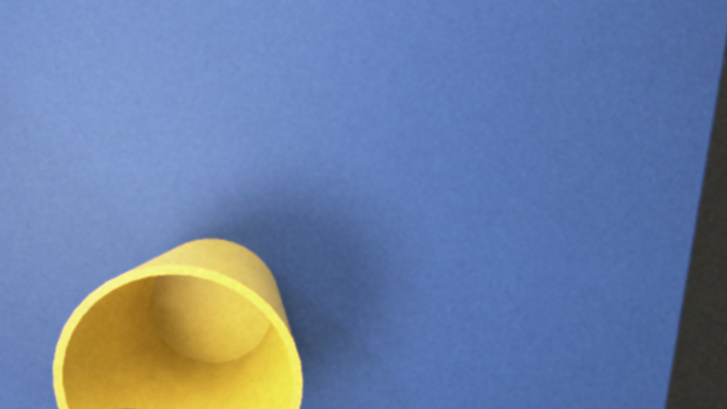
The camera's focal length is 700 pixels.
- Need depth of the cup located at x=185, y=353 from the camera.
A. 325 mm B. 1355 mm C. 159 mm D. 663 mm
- A.
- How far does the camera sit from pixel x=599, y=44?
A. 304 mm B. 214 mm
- A.
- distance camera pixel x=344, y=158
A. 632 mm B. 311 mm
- B.
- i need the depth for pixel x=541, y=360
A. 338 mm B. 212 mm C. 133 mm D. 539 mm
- A.
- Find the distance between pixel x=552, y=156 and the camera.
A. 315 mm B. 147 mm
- A.
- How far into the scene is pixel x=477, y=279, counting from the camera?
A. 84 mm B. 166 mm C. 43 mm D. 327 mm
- D.
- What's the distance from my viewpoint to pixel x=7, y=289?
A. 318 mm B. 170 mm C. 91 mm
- A.
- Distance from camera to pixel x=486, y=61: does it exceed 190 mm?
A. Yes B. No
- A.
